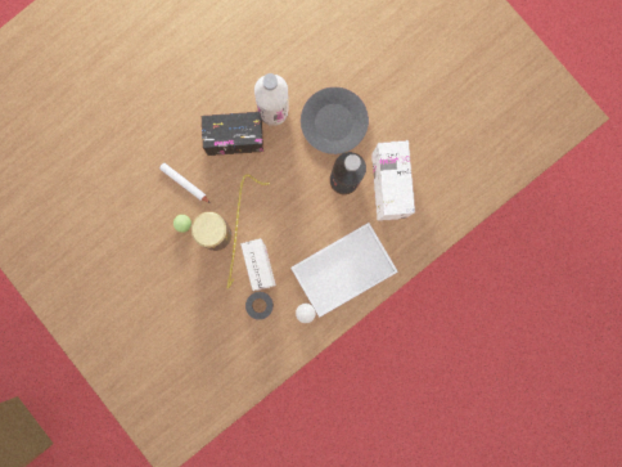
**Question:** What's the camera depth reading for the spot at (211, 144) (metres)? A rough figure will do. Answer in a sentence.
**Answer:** It's about 1.2 m away.

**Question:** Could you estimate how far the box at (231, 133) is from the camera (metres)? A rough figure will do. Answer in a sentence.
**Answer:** The depth is 1.2 m.

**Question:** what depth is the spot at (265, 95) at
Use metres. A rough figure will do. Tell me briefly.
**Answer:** Depth: 1.1 m.

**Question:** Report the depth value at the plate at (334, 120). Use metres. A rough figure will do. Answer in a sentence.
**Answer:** It's 1.2 m away.

